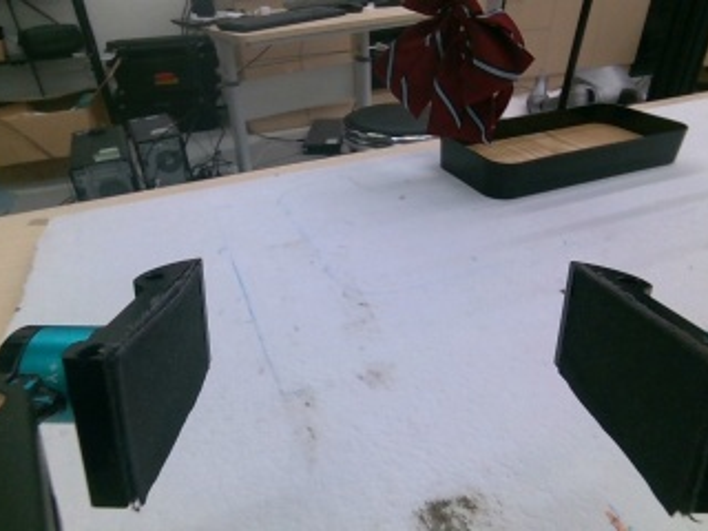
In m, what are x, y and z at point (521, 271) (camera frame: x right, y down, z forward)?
(0.102, 0.003, 0.298)

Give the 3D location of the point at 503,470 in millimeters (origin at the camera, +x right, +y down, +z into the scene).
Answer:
(57, 78, 185)

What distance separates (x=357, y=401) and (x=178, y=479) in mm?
80

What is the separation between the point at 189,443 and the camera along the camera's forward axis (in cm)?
19.8

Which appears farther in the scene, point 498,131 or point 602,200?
point 498,131

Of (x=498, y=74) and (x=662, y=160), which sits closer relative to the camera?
(x=498, y=74)

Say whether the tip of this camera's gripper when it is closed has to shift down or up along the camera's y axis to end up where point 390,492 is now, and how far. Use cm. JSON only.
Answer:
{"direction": "down", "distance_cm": 7.7}

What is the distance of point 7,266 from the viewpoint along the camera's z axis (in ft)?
1.191

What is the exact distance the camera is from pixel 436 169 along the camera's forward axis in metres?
0.440

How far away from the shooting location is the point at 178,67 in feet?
8.346

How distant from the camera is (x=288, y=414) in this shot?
21.0cm

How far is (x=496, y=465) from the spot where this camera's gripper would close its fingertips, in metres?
0.113

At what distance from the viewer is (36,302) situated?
0.288 m

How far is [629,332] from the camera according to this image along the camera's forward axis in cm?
8.1

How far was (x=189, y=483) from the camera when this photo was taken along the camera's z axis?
0.183 m

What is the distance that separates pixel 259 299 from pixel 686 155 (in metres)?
0.410

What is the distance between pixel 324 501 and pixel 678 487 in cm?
13.2

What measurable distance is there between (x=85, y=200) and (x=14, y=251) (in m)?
1.114

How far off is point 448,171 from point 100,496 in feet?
1.314

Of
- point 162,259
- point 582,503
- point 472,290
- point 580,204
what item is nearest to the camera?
point 582,503

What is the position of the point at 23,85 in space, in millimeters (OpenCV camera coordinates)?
(-1783, -972, 2503)

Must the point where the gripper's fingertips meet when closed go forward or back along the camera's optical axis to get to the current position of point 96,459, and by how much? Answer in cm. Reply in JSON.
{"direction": "back", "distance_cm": 4.7}

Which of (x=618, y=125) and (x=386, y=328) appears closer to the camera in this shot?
(x=386, y=328)

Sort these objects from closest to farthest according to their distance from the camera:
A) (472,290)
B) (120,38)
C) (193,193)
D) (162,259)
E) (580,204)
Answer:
(472,290) → (162,259) → (580,204) → (193,193) → (120,38)

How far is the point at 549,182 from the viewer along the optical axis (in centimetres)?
38.7

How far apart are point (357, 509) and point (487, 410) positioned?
72 millimetres

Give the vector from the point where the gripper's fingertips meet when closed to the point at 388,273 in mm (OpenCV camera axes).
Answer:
(16, -3, 188)
